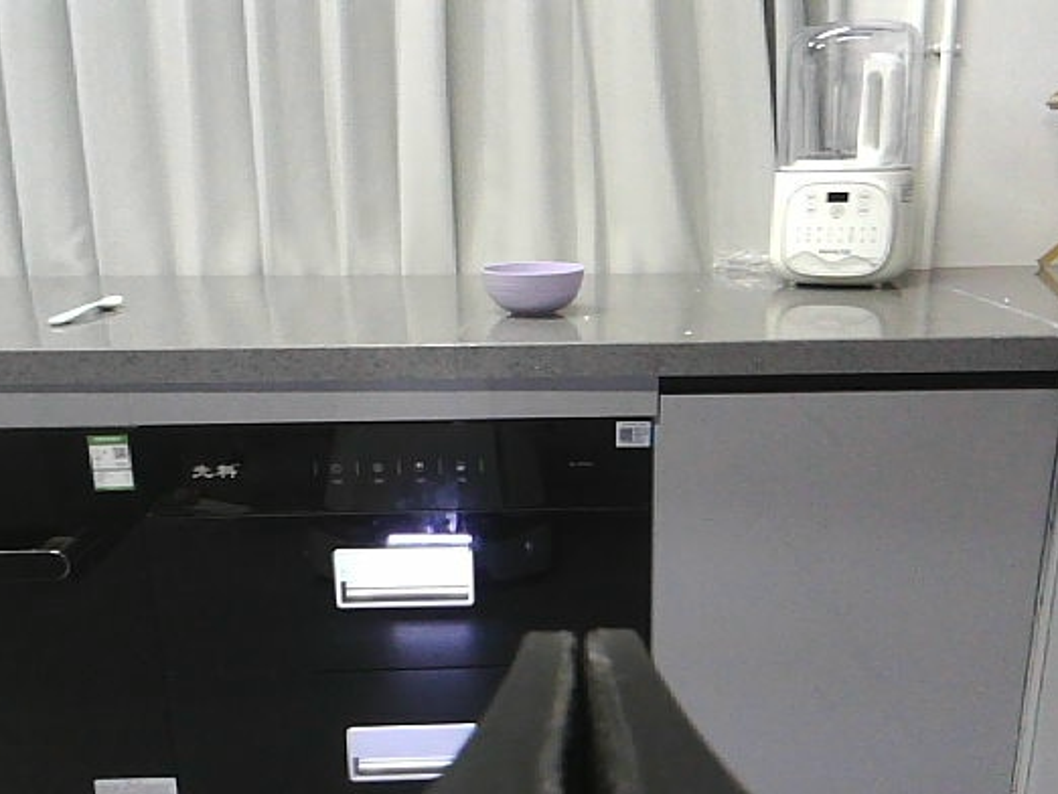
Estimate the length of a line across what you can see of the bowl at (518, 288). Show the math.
Actual span ≈ 11.5 cm
Edges: (485, 288), (578, 288)
Span in the image = 578 − 485 = 93 px
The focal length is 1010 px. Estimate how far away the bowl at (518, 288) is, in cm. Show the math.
Distance = focal length × actual span / span in the image = 1010 × 11.5 / 93 = 124.9 cm
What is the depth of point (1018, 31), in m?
1.606
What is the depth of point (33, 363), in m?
1.092
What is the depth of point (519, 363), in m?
1.101
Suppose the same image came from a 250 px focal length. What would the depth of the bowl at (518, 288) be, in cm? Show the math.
Distance = focal length × actual span / span in the image = 250 × 11.5 / 93 = 30.9 cm
